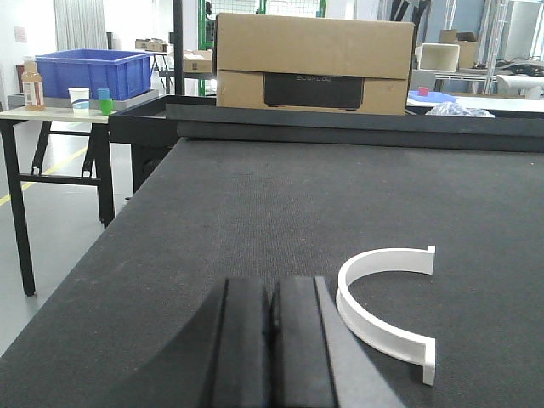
1. Which is more close to camera, the spot at pixel (19, 116) or the spot at pixel (399, 260)?
the spot at pixel (399, 260)
2. I'd like to know which is nearer the camera: the spot at pixel (527, 135) or the spot at pixel (131, 239).
the spot at pixel (131, 239)
3. how far apart the spot at pixel (245, 162) and the spot at pixel (527, 135)
71.2 centimetres
4. Depth comparison between the spot at pixel (51, 98) and the spot at pixel (313, 362): which is farther?
the spot at pixel (51, 98)
5. What's the range from the camera to the spot at pixel (245, 162)?
83.5 centimetres
6. Please determine how far apart the spot at pixel (313, 362) and the spot at pixel (131, 239) are.
46.1 centimetres
7. What's the spatial distance between the spot at pixel (51, 98) and the spot at pixel (19, 116)?
18.6 centimetres
